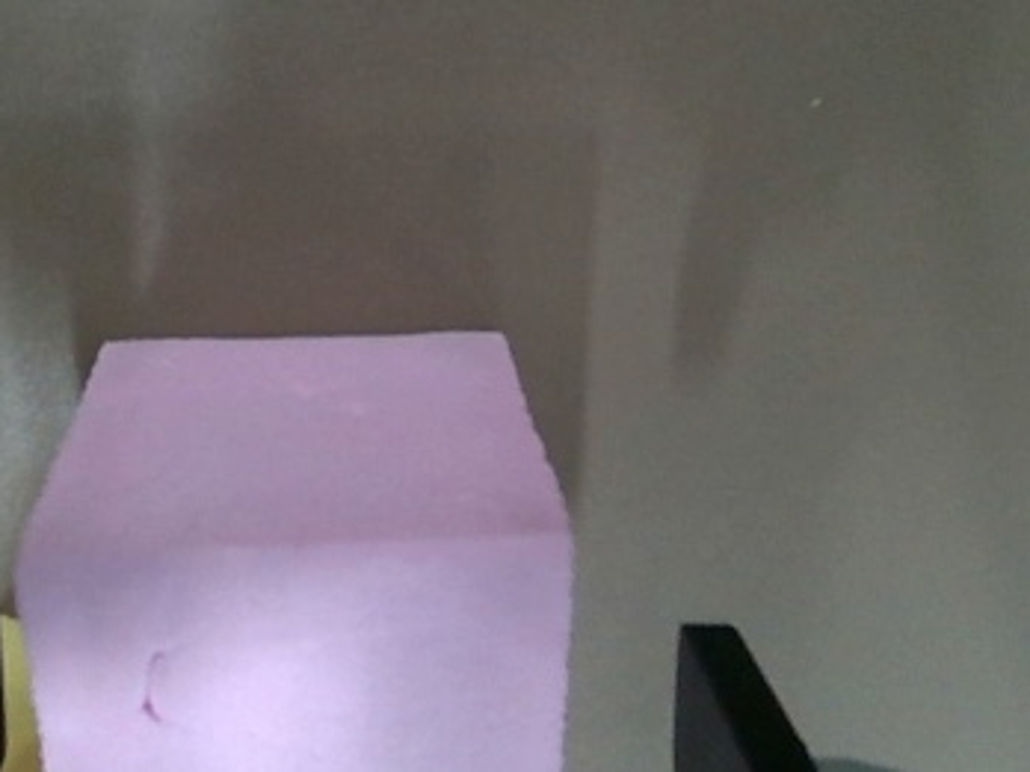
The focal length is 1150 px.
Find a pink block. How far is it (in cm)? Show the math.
Pixel: (294, 578)
Endpoints: (29, 646), (567, 635)
Span in the image = √((567 - 29)² + (646 - 635)²) = 538 px
Physical span ≈ 6.2 cm
Distance from the camera = focal length × physical span / span in the image = 1150 × 6.2 / 538 = 13.3 cm
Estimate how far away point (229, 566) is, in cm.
12.8
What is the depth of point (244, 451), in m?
0.148
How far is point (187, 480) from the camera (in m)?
0.141
